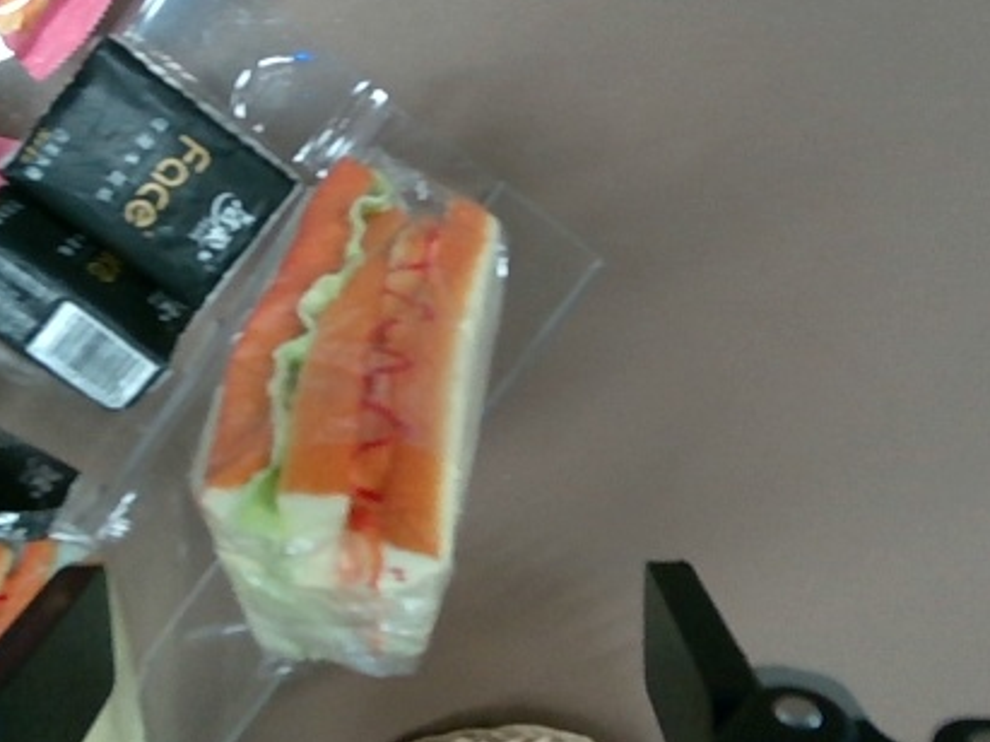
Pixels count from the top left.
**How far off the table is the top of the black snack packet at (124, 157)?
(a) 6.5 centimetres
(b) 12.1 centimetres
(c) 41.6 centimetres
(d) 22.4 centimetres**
b

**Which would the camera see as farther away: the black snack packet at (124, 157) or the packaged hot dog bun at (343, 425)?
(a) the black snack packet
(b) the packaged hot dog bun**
a

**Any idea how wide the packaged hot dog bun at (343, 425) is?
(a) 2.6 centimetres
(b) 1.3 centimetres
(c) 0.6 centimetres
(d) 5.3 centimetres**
d

